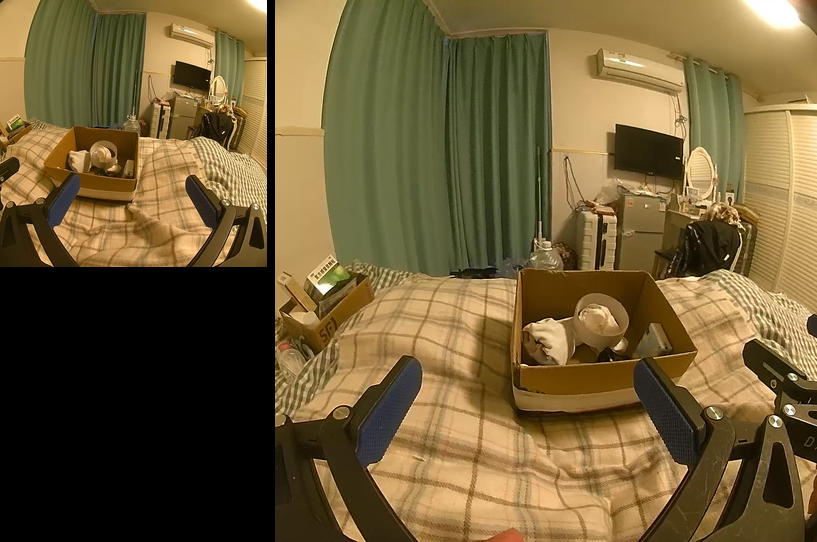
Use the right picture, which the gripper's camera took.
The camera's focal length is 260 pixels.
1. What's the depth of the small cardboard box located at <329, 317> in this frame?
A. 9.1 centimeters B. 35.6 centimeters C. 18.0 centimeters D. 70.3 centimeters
B
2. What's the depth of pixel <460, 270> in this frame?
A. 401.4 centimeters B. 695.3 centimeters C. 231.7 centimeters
C
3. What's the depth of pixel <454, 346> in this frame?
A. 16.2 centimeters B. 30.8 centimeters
B
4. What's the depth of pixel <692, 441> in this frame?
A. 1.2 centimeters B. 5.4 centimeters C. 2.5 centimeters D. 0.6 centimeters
B
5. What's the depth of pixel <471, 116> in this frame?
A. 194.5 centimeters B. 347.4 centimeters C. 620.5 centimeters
A
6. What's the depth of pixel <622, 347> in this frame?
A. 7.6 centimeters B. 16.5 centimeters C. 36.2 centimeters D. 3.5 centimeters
C
